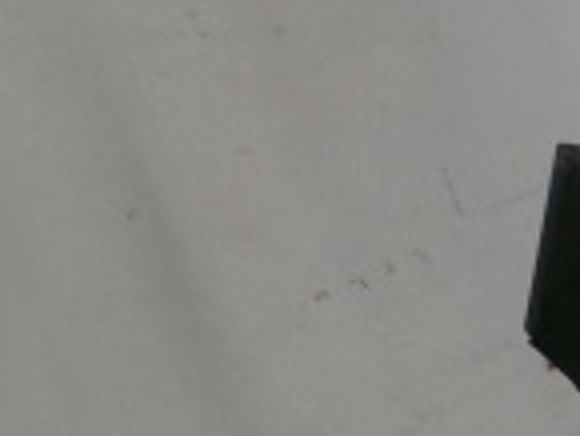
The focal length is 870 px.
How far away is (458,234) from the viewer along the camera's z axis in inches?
10.20

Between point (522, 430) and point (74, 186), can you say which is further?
point (522, 430)

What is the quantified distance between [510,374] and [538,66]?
0.086 metres

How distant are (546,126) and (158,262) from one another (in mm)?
114

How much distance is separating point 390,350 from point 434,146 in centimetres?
5.8

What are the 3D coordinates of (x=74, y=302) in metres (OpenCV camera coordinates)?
(-0.059, 0.023, 0.236)

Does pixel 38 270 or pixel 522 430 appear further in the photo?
pixel 522 430

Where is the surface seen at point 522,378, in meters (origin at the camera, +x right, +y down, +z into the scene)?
(0.061, 0.043, 0.266)

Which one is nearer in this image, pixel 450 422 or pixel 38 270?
pixel 38 270

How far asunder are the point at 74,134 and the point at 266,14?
6.3 centimetres

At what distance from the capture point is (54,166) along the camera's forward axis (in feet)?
0.761

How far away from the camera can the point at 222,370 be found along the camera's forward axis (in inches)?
9.73

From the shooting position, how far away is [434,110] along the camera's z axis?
0.255 metres

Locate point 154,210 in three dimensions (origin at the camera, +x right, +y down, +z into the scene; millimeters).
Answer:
(-38, -2, 239)

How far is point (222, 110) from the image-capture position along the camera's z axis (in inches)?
9.50

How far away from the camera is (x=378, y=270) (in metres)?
0.255

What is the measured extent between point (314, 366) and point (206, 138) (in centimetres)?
7.0

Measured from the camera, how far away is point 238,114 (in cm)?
24.2

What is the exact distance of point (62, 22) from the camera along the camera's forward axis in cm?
22.9

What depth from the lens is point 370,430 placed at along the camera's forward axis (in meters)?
0.258
